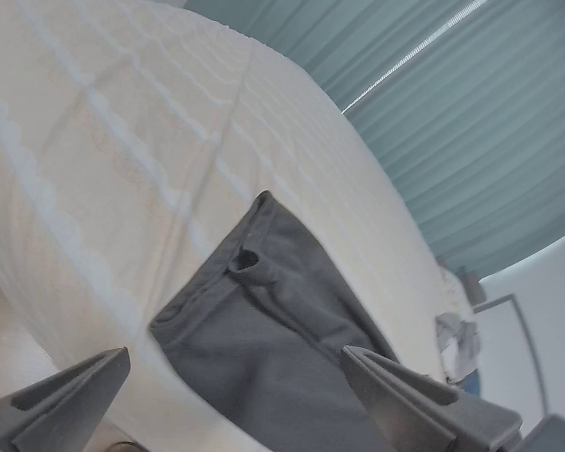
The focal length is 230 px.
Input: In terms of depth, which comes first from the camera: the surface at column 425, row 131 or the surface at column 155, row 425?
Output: the surface at column 155, row 425
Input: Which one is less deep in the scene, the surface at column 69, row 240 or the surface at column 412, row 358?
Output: the surface at column 69, row 240
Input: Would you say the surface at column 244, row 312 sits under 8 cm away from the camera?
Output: nope
